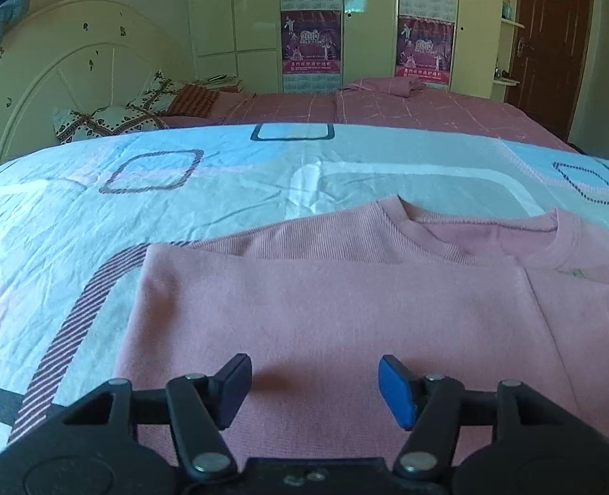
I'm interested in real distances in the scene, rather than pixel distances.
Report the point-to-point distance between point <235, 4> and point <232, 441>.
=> Looks like 245.3cm.
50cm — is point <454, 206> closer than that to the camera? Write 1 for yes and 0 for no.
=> 1
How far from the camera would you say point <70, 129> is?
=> About 92.6cm.
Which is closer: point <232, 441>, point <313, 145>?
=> Point <232, 441> is closer.
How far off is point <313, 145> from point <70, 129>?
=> Best guess: 98.0cm.
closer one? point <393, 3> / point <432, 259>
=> Point <432, 259> is nearer.
